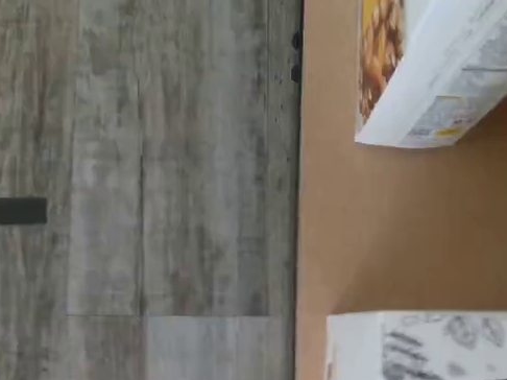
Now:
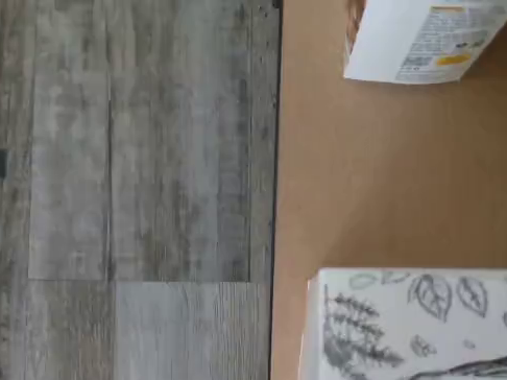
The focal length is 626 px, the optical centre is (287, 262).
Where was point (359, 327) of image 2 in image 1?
[409, 354]
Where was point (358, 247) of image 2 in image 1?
[370, 286]
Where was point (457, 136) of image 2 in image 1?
[453, 191]
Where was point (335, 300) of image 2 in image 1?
[391, 334]
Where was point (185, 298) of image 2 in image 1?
[209, 330]
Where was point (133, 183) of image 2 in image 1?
[162, 227]
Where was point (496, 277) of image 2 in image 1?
out of view
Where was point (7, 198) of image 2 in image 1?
[48, 242]
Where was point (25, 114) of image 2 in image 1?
[65, 166]
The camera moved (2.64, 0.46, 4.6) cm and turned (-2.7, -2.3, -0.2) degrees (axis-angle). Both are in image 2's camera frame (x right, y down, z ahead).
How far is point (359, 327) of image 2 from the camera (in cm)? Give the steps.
Same point in image 1: (409, 354)
Lens distortion: small
With the camera's turn undone = (409, 354) rotated by (2.7, 2.3, 0.2) degrees = (434, 325)
Parallax in x = 434 − 359 = 75 px
Pixels from centre = 434 − 287 = 147 px
Depth = (focal length × move right − pixels from centre × move ahead) / parallax = (626 × 2.64 − 147 × 4.6) / 75 = (1652.64 − 676.2) / 75 = 976.44 / 75 = 13.0 cm
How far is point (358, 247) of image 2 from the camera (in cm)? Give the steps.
Same point in image 1: (370, 286)
Lens distortion: small
With the camera's turn undone = (370, 286) rotated by (2.7, 2.3, 0.2) degrees = (396, 257)
Parallax in x = 396 − 358 = 38 px
Pixels from centre = 396 − 287 = 109 px
Depth = (focal length × move right − pixels from centre × move ahead) / parallax = (626 × 2.64 − 109 × 4.6) / 38 = (1652.64 − 501.4) / 38 = 1151.24 / 38 = 30.3 cm
